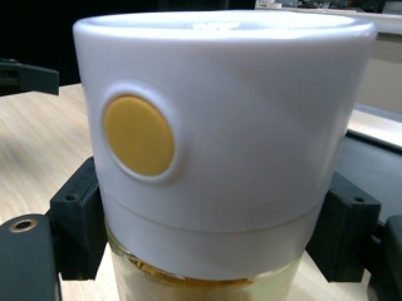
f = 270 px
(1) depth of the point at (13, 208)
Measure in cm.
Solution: That's 23.3 centimetres.
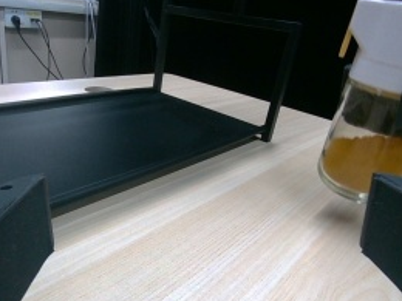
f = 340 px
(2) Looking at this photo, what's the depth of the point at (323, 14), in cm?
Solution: Roughly 114.2 centimetres from the viewpoint.
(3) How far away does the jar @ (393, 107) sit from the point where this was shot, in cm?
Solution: Roughly 21.7 centimetres from the viewpoint.
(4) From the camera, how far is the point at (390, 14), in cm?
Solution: Close to 20.6 centimetres.
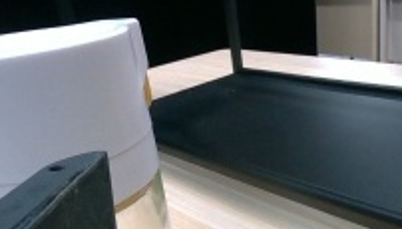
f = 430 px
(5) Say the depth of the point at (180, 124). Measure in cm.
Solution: Estimated at 42.1 centimetres.
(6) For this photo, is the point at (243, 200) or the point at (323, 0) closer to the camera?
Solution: Looks like the point at (243, 200).
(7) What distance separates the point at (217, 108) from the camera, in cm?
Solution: Maybe 45.1 centimetres.
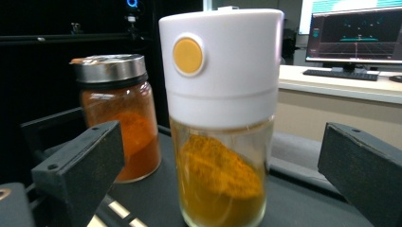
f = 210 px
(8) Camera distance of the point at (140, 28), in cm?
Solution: It's about 132.6 centimetres away.
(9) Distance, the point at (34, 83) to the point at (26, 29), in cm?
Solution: The distance is about 25.1 centimetres.
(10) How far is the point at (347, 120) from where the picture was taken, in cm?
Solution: Looks like 129.0 centimetres.
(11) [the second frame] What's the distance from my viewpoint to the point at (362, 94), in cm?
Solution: Around 22.9 centimetres.
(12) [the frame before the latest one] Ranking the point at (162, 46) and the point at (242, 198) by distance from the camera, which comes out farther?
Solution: The point at (162, 46) is deeper.
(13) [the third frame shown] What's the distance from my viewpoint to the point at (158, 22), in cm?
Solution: Estimated at 160.3 centimetres.
